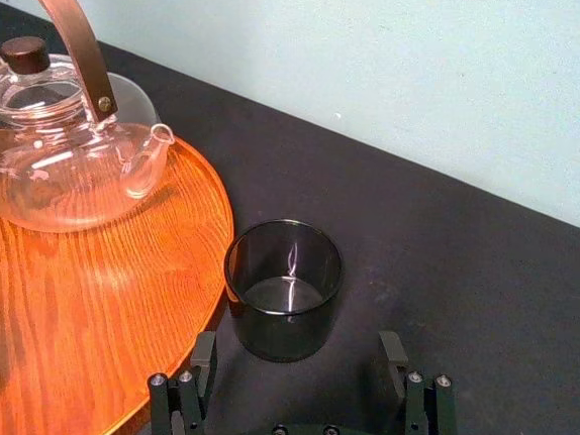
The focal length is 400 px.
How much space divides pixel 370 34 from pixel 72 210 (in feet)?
0.888

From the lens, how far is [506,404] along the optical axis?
0.222 metres

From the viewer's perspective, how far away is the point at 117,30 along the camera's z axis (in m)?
0.536

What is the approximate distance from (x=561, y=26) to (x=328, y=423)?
282 millimetres

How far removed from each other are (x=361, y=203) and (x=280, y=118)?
150 mm

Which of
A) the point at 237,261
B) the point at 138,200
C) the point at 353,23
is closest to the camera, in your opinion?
the point at 237,261

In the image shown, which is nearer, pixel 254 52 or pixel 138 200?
pixel 138 200

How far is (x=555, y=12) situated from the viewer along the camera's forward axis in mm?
255

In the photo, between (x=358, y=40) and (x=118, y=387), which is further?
(x=358, y=40)

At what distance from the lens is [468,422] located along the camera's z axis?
0.214 metres

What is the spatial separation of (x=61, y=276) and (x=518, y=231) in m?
0.346

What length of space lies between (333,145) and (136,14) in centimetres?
31.1

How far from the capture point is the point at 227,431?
209 millimetres

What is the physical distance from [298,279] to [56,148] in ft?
0.600

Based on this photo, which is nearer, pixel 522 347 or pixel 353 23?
pixel 522 347

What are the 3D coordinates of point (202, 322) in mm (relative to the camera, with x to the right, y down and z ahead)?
(-54, 65, 244)

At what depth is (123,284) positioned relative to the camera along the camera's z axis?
0.891 ft

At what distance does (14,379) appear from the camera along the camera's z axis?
22.3cm

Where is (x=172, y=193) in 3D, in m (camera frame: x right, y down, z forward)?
(-0.100, -0.021, 0.337)

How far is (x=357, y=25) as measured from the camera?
1.098 ft

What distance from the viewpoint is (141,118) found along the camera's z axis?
0.955 ft

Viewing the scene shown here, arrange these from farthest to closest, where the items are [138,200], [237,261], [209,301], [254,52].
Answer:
1. [254,52]
2. [138,200]
3. [209,301]
4. [237,261]

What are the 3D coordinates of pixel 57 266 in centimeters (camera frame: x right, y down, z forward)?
(-16.8, 3.6, 28.1)
